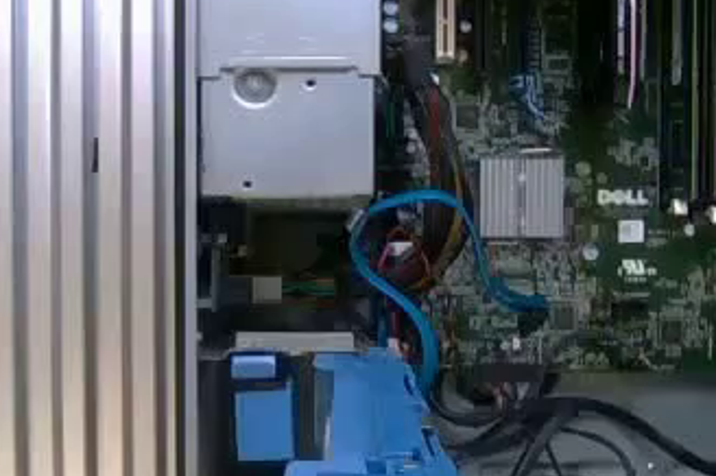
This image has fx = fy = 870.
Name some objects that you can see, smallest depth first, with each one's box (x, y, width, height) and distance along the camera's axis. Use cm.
blue cable: [509, 72, 37, 50], 44.2 cm
blue cable: [349, 190, 199, 201], 45.3 cm
black cable: [428, 369, 92, 59], 45.4 cm

